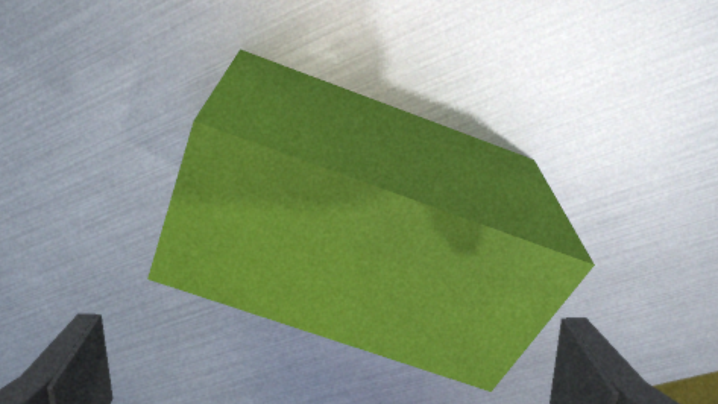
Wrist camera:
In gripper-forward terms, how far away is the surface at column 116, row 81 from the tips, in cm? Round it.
9 cm.
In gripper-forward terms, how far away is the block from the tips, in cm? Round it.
3 cm.
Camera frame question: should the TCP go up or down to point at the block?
Up.
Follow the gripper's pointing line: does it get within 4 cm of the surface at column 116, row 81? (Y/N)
N.
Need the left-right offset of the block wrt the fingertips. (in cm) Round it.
Right by 1 cm.
